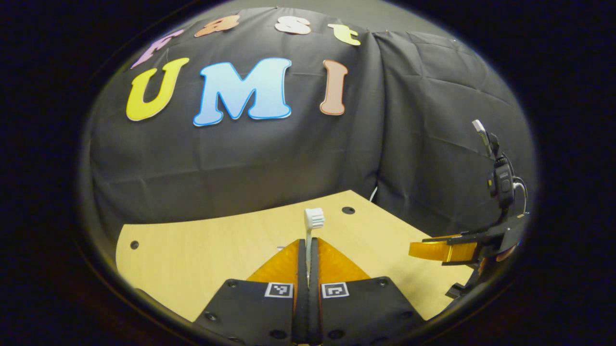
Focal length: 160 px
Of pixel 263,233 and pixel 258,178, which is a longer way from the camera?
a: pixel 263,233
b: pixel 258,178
b
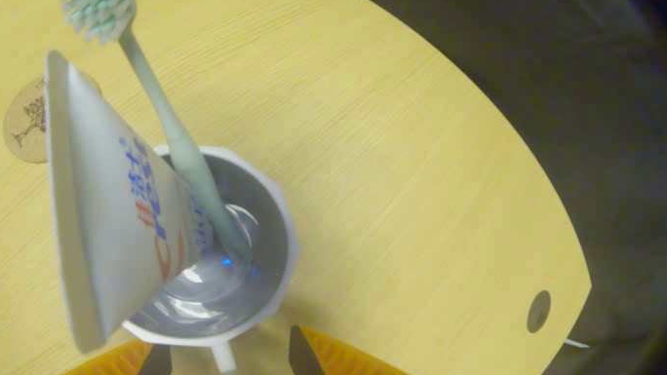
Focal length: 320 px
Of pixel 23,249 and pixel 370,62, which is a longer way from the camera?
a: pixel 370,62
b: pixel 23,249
a
